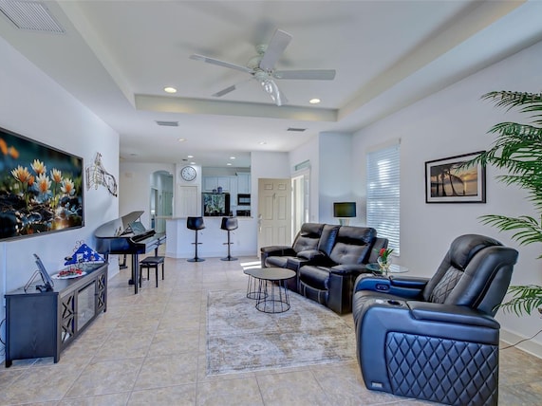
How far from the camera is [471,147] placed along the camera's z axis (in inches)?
122

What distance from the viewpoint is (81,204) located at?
3.94 metres

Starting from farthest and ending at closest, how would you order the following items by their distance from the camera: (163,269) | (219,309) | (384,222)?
(163,269) → (384,222) → (219,309)

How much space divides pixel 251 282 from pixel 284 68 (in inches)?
130

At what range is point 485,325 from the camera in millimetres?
1881

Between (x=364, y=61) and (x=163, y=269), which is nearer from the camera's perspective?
(x=364, y=61)

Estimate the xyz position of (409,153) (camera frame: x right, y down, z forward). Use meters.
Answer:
(1.92, -0.69, 4.09)

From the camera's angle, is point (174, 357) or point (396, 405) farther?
point (174, 357)

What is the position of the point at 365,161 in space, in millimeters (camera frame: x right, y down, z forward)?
(1655, -718, 5171)

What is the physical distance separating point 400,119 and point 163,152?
575 centimetres

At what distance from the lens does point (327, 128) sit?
17.2 ft

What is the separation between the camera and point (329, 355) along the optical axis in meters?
2.60

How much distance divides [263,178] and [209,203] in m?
3.57

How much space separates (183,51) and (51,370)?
10.00 feet

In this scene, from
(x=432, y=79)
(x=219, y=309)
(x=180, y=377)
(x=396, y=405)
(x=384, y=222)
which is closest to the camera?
(x=396, y=405)

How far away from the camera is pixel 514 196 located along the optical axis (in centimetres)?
267

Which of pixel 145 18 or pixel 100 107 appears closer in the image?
pixel 145 18

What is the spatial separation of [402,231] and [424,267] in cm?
59

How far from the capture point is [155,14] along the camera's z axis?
8.04ft

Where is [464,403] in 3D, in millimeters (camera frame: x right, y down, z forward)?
(1257, 1302, 1910)

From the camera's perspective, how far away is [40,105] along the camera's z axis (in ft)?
10.1

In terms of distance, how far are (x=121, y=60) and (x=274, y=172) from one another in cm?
479

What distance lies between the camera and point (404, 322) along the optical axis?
1989 millimetres
